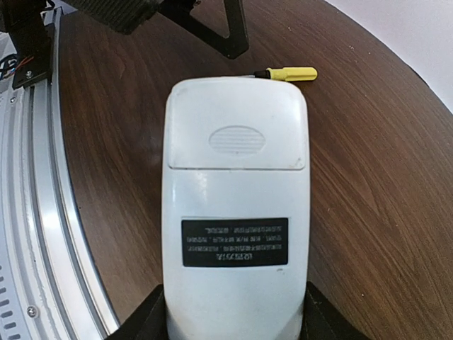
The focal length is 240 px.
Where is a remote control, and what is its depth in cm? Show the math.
Pixel: (237, 212)
Edges: (161, 200), (309, 206)
Span in pixels = sqrt((309 - 161)^2 + (206 - 200)^2) = 148 px
Real span ≈ 5.1 cm
Distance from the camera = focal length * real span / span in pixels = 240 * 5.1 / 148 = 8.3 cm
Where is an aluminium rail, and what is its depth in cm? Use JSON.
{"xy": [42, 212], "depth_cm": 17.8}
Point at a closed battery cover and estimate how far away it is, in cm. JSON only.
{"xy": [237, 127], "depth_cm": 8.0}
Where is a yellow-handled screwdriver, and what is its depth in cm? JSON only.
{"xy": [287, 73], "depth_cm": 29.6}
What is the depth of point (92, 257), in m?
0.170
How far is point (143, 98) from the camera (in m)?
0.261
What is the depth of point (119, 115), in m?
0.245
